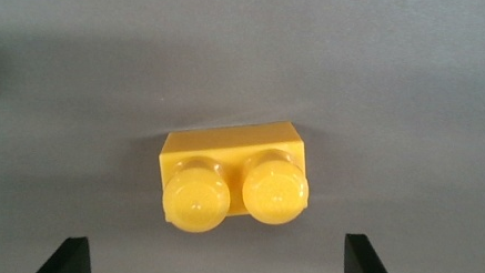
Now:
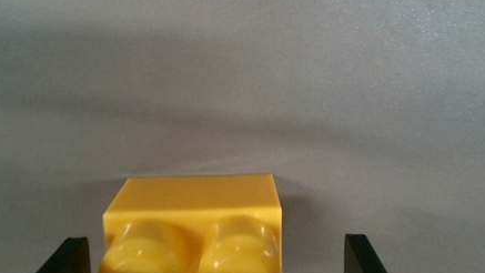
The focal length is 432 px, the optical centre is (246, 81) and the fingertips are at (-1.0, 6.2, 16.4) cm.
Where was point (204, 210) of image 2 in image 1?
[240, 147]
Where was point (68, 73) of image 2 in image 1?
[113, 46]
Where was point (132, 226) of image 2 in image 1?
[183, 163]
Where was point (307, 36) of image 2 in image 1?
[314, 2]
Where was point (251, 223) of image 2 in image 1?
[279, 154]
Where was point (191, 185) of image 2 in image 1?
[224, 133]
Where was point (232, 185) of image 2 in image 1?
[258, 131]
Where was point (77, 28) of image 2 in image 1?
[119, 7]
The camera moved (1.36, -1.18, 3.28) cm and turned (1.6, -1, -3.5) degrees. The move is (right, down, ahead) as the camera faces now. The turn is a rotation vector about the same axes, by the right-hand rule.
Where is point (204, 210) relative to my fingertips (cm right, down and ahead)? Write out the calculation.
Match in image 1: (240, 147)
Lens distortion: small
With the camera's turn undone = (240, 147) rotated by (-1.6, 1, 3.5) degrees = (243, 159)
Disparity in y = 159 - 210 = -51 px
Pixels from centre = 159 - 81 = 78 px
Depth = (focal length * move down - pixels from centre * move ahead) / disparity = (432 * (-1.18) - 78 * 3.28) / (-51) = (-509.76 - 255.84) / (-51) = -765.6 / (-51) = 15.0 cm
Right of the camera = (x - centre x) * depth / focal length = (204 - 246) * 15.0 / 432 = -1.5 cm
Down from the camera = (y - centre y) * depth / focal length = (210 - 81) * 15.0 / 432 = 4.5 cm
From the fingertips = (right, down, depth) - fingertips = (-1.5, 4.5, 15.0) - (-1.0, 6.2, 16.4) = (-0.5, -1.7, -1.4) cm
If I closed now, would that point be between the fingertips? no
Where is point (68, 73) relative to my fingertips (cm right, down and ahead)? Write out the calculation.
Match in image 1: (113, 46)
Lens distortion: small
With the camera's turn undone = (113, 46) rotated by (-1.6, 1, 3.5) degrees = (123, 51)
Disparity in x = 123 - 68 = 55 px
Pixels from centre = 123 - 246 = -123 px
Depth = (focal length * move right - pixels from centre * move ahead) / disparity = (432 * 1.36 - (-123) * 3.28) / 55 = (587.52 - (-403.44)) / 55 = 990.96 / 55 = 18.0 cm
Right of the camera = (x - centre x) * depth / focal length = (68 - 246) * 18.0 / 432 = -7.4 cm
Down from the camera = (y - centre y) * depth / focal length = (73 - 81) * 18.0 / 432 = -0.3 cm
From the fingertips = (right, down, depth) - fingertips = (-7.4, -0.3, 18.0) - (-1.0, 6.2, 16.4) = (-6.4, -6.5, 1.6) cm
If I closed now, would that point be between the fingertips? no
